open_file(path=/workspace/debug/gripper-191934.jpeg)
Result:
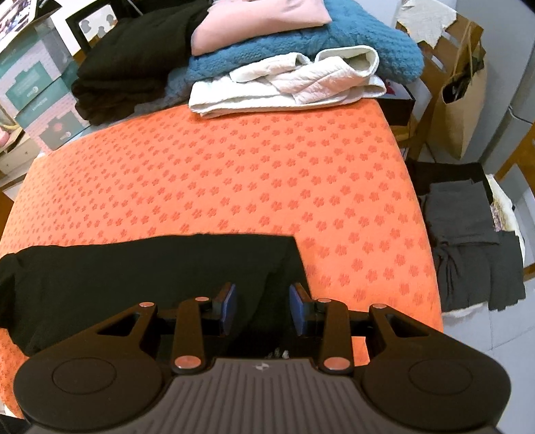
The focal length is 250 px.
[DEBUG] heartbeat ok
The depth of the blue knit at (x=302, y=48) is 288 mm.
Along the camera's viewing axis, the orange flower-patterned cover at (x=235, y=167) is 308 mm out.
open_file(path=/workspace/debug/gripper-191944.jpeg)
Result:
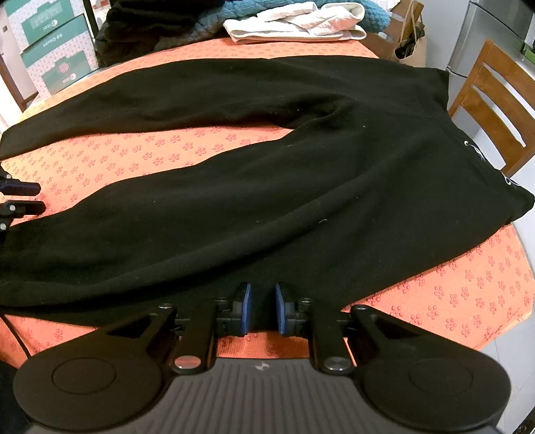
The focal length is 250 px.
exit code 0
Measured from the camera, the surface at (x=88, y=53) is 368 mm away.
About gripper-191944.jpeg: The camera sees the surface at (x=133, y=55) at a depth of 403 mm.
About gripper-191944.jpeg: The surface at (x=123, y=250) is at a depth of 182 mm.
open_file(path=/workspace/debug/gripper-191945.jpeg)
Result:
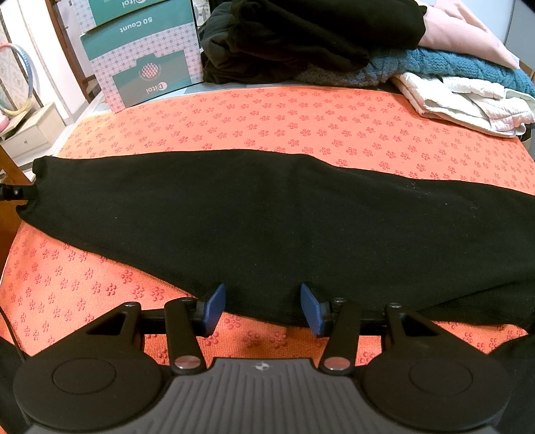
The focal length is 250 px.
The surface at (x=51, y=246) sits 196 mm from the camera.
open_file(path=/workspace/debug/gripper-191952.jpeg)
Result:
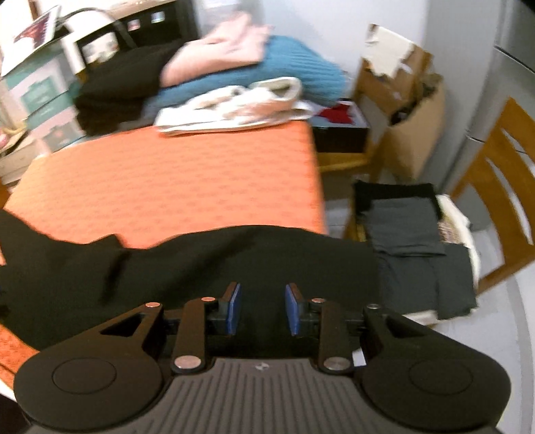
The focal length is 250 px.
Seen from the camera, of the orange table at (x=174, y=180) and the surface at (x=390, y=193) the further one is the surface at (x=390, y=193).
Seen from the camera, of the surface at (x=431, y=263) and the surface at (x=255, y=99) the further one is the surface at (x=431, y=263).
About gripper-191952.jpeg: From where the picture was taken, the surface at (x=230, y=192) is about 367 mm away.
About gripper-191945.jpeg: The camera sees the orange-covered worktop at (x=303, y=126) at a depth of 271 mm.
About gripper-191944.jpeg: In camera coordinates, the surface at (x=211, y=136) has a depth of 258 mm.
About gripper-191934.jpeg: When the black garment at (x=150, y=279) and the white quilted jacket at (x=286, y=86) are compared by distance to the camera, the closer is the black garment.
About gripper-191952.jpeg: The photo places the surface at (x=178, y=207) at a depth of 355 mm.
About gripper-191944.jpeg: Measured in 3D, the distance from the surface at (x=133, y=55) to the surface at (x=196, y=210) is 461 mm.
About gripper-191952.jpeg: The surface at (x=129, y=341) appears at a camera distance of 59 mm.
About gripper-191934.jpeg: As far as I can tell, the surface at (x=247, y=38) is 296 mm from the camera.
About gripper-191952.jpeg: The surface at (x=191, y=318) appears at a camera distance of 80 mm.
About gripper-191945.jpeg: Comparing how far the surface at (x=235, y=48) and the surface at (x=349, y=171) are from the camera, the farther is the surface at (x=235, y=48).
